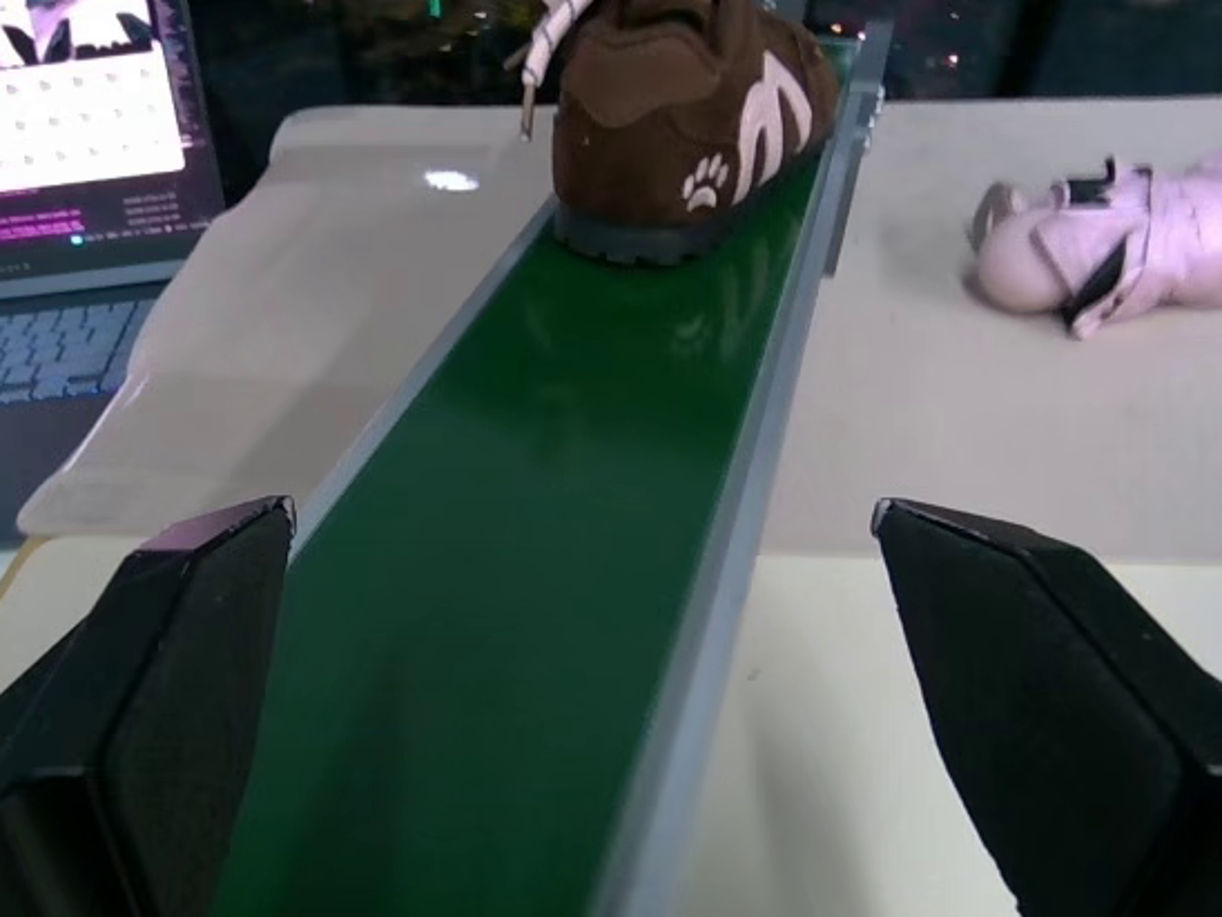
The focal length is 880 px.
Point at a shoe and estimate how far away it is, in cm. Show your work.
Location: (1118, 244)
Edges: (1099, 177), (1105, 322)
Apparent size = sqrt((1105 - 1099)**2 + (322 - 177)**2) = 145 px
Real size ~ 5.9 cm
Depth = focal length * real size / apparent size = 880 * 5.9 / 145 = 35.8 cm
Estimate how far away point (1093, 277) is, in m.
0.328
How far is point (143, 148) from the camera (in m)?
0.495
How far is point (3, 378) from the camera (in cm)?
48.8
